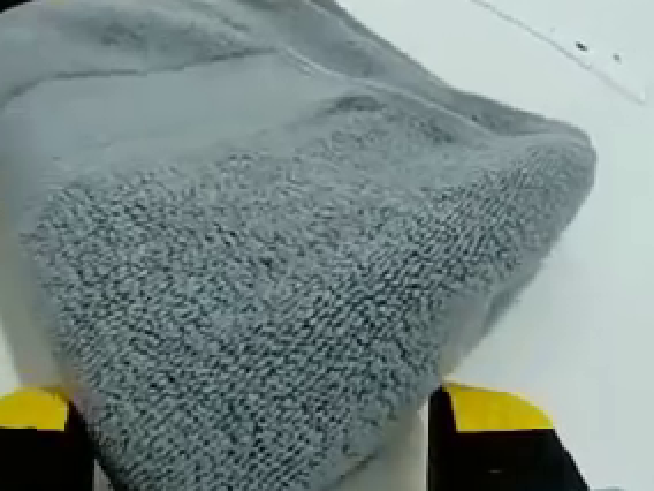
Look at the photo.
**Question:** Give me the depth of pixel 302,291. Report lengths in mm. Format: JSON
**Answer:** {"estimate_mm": 96}

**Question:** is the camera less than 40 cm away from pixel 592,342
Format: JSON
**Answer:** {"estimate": true}

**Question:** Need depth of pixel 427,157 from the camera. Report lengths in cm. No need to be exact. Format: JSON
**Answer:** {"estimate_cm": 13}

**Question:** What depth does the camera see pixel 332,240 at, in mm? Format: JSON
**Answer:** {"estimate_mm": 104}

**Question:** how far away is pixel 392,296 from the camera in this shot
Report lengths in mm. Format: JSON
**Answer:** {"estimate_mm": 97}

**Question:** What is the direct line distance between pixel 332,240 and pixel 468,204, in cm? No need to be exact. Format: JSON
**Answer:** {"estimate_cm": 3}

